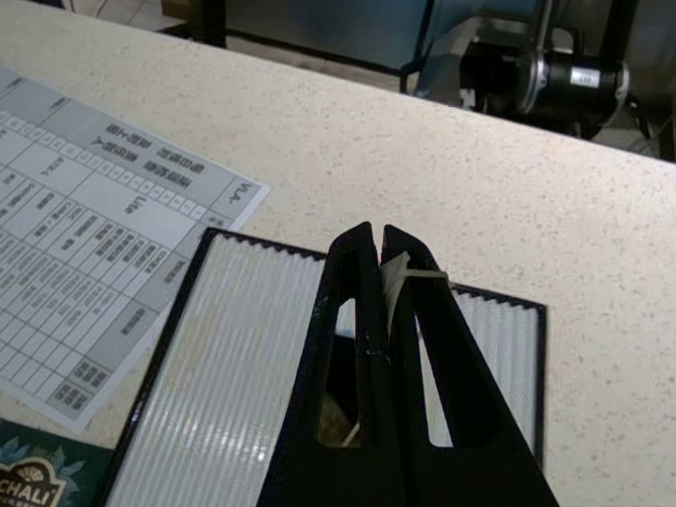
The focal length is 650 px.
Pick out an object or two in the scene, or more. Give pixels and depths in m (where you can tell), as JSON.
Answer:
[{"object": "brown bag", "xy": [338, 430]}, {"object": "black tissue box", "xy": [204, 413], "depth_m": 0.200}, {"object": "printed sheet", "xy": [15, 215], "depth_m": 0.417}]

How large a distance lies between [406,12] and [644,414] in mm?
1420

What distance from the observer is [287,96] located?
51.2 centimetres

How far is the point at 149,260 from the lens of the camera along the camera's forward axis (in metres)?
0.41

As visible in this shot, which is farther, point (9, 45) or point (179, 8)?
point (179, 8)

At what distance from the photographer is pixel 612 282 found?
1.452 feet

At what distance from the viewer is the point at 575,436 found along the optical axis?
1.229ft

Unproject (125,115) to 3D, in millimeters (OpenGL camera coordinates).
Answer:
(-160, 104, -485)

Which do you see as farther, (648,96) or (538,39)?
(648,96)

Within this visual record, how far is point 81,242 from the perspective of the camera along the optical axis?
0.41 metres

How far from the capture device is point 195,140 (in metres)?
0.48

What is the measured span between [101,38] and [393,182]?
0.28 metres

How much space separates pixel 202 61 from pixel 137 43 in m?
0.06

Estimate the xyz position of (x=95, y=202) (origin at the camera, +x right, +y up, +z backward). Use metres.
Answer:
(-0.164, 0.035, -0.433)

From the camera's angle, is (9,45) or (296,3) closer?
(9,45)

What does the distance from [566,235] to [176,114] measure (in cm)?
30.3

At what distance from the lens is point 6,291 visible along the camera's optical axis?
1.256 ft

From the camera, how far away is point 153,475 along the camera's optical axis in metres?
0.18
